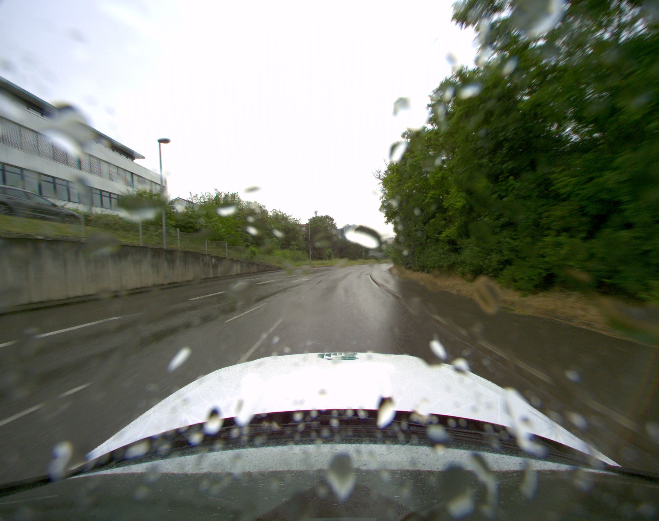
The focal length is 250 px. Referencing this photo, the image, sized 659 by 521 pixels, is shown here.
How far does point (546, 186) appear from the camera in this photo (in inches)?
287

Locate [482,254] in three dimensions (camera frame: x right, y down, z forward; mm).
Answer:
(5504, -164, 9151)

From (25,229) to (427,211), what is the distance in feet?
59.6

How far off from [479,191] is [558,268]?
371 cm

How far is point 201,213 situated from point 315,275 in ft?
38.0

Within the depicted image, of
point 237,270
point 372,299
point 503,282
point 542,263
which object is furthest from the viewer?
point 237,270

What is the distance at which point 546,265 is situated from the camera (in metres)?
6.51

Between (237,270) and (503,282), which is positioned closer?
(503,282)

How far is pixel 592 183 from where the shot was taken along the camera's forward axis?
5.32m

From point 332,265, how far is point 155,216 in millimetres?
33402

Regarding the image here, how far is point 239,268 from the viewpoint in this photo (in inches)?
843

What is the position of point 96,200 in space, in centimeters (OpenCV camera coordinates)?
(-2814, -681, 2921)

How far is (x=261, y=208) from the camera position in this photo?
3493 cm

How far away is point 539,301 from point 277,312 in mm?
6933

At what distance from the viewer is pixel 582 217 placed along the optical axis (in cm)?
636

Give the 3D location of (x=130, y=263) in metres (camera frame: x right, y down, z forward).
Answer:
(-9.54, 0.21, 11.57)

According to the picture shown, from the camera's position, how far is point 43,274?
8429 mm

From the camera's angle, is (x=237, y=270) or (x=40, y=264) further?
(x=237, y=270)

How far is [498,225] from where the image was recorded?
8.18 m

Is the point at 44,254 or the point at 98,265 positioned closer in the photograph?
the point at 44,254

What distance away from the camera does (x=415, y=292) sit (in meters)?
10.1

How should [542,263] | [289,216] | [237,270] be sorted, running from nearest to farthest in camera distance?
[542,263] < [237,270] < [289,216]

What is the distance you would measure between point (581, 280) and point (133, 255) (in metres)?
16.3
